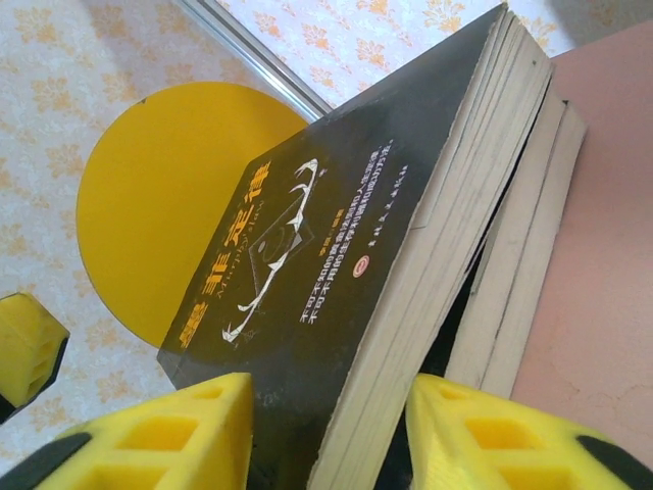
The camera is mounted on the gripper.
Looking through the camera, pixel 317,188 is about 157 millimeters away.
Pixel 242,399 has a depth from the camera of 80 millimeters.
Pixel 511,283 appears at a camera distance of 118 millimeters.
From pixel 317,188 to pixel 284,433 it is 91 millimeters.
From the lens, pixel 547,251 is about 129 millimeters away.
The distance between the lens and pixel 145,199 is 255 millimeters.
